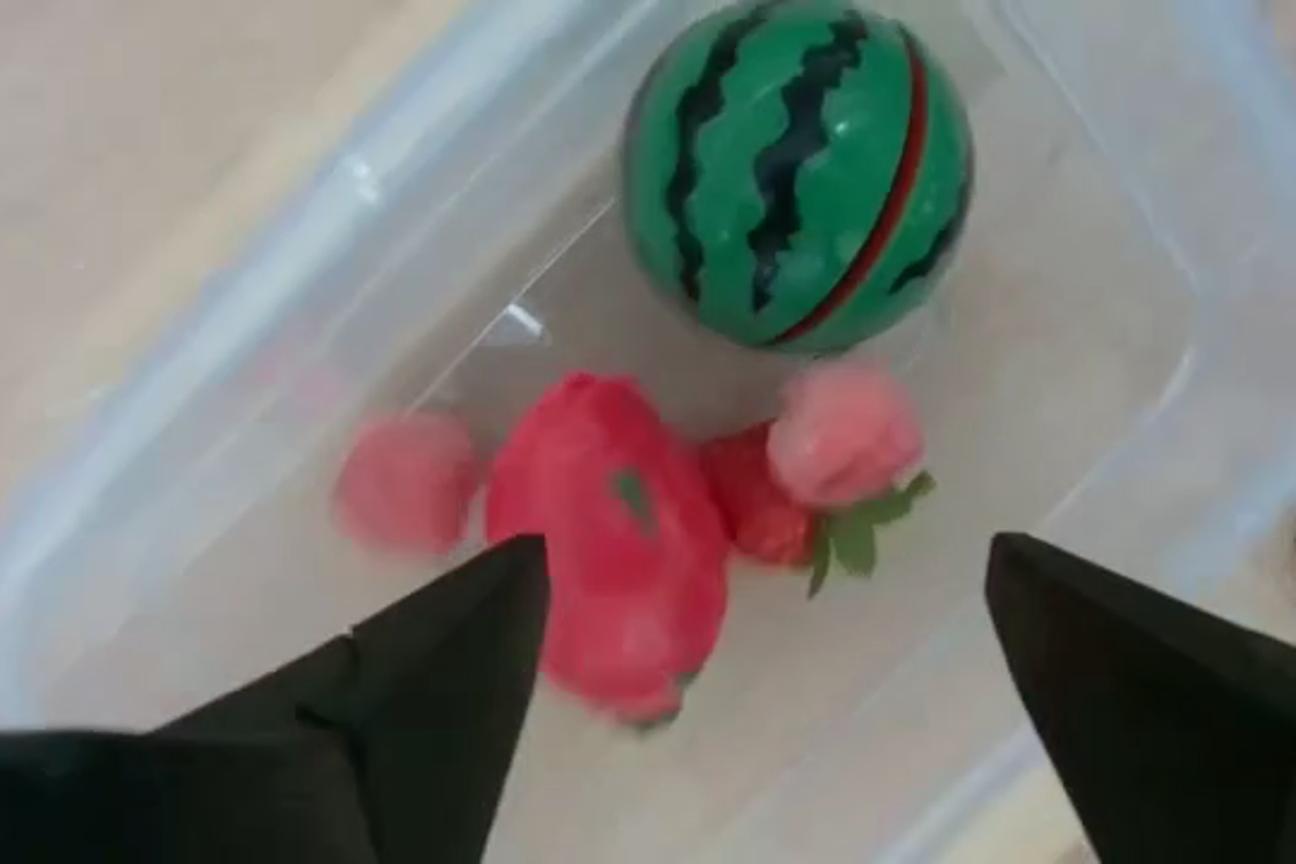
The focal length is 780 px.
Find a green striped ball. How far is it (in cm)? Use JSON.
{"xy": [798, 130], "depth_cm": 11.4}
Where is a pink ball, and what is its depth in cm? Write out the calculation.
Position in the image: (846, 440)
Opposite edges: (771, 455), (912, 408)
Span in the image = sqrt((912 - 771)^2 + (455 - 408)^2) = 149 px
True span ≈ 2.8 cm
Distance = focal length * true span / span in the image = 780 * 2.8 / 149 = 14.7 cm
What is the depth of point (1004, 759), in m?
0.219
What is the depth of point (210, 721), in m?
0.060
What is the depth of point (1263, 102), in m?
0.192
